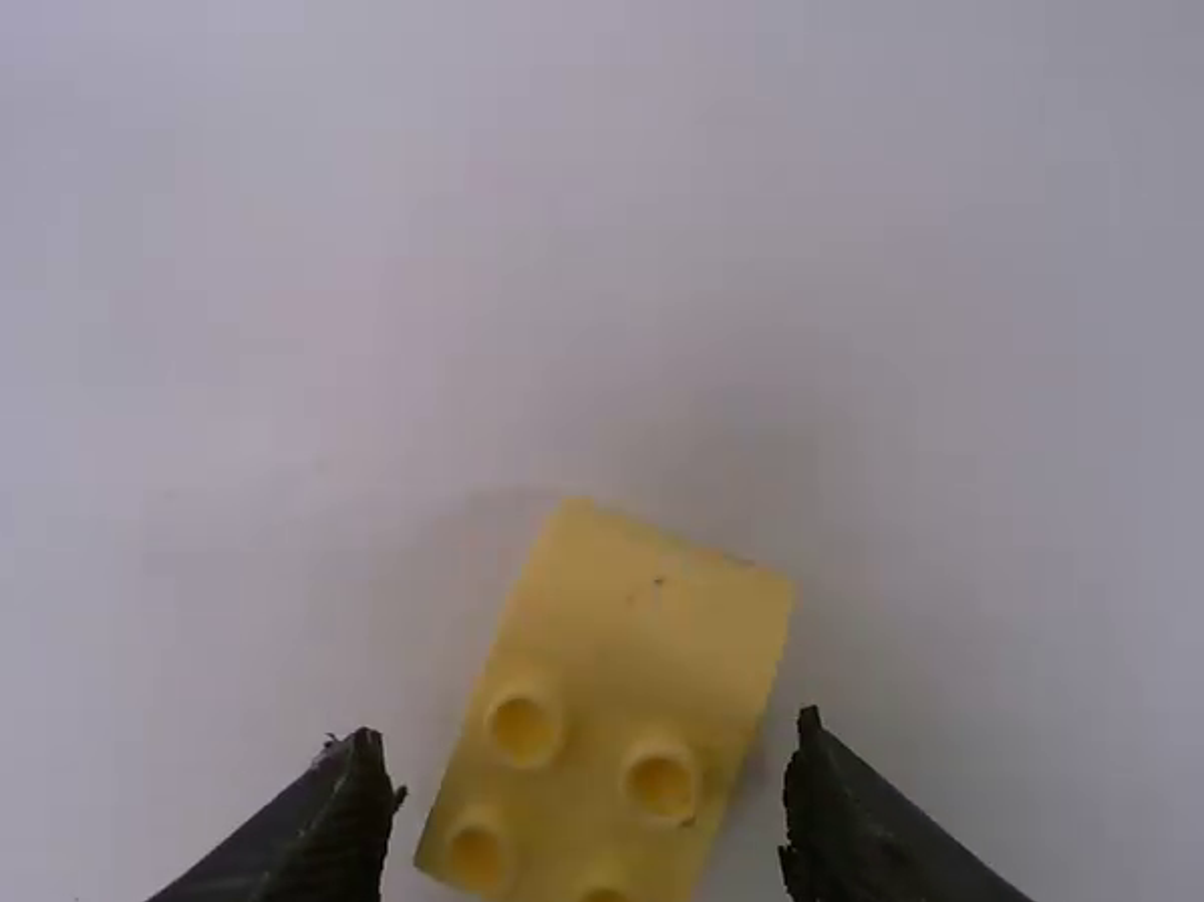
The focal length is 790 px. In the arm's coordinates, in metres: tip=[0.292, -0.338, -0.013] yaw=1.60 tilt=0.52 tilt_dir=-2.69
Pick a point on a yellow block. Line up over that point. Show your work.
Yellow block: at (641, 629)
Where the gripper would land: (582, 776)
Offset right in the image ~ 0.008 m
Offset up in the image ~ 0.019 m
Image right, in the arm's axes = (cos(yaw), sin(yaw)) = (cos(1.60), sin(1.60)) = (-0.029, 1.000)
Image up, in the arm's axes = (-sin(yaw), cos(yaw)) = (-1.000, -0.029)
Move = offset right * image right + offset up * image up = 0.008 * (-0.029, 1.000) + 0.019 * (-1.000, -0.029) = (-0.019, 0.007) m
Goal = tip + move = (0.292, -0.338) + (-0.019, 0.007) = (0.273, -0.331) m
Distance to move = sqrt((-0.019)**2 + 0.007**2) = 0.02025 m
Lined up already (within 0.02 m)? 0.02025 >= 0.02, so no
